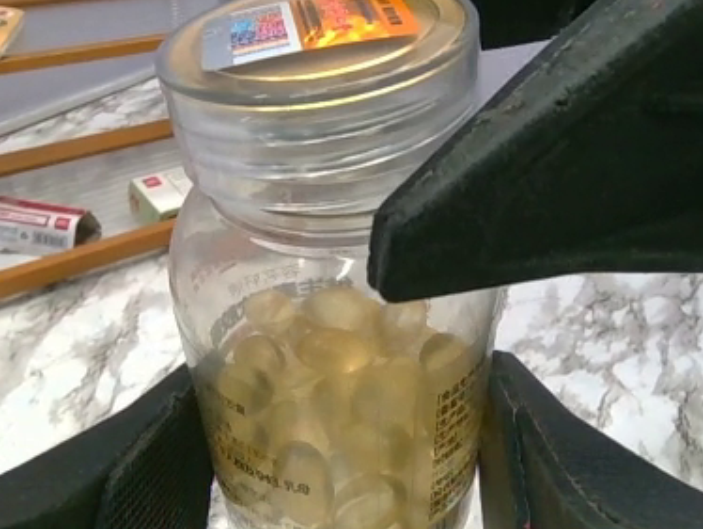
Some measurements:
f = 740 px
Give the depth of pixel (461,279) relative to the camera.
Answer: 8.4 cm
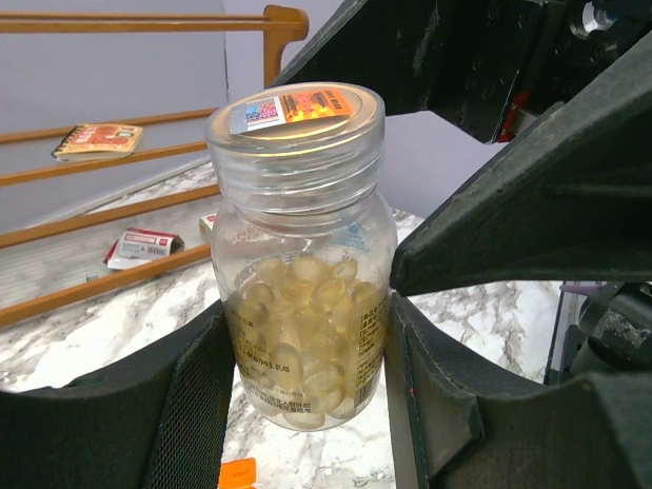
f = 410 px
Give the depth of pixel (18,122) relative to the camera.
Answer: 57.9 cm
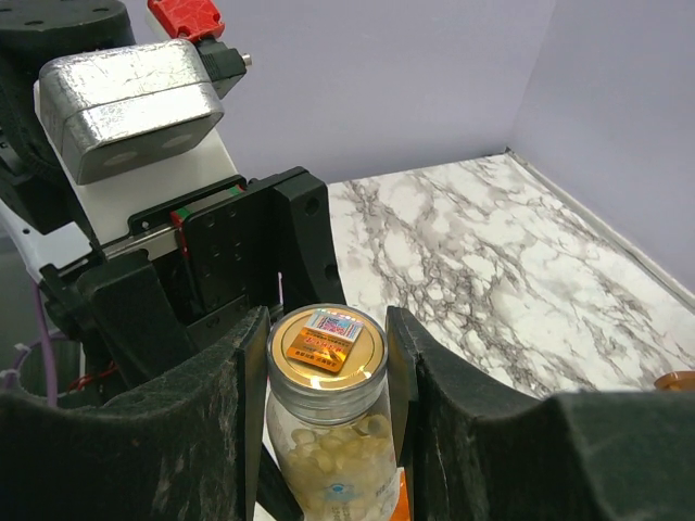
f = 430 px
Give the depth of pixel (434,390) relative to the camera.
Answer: 7.8 cm
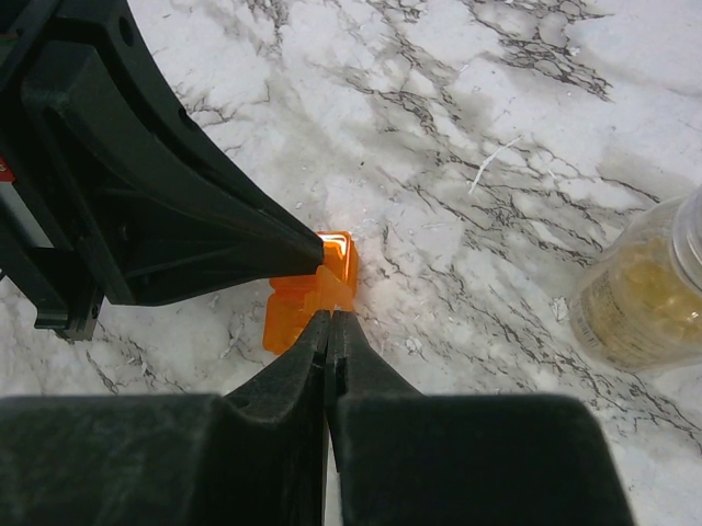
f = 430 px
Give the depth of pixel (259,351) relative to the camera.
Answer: 21.6 cm
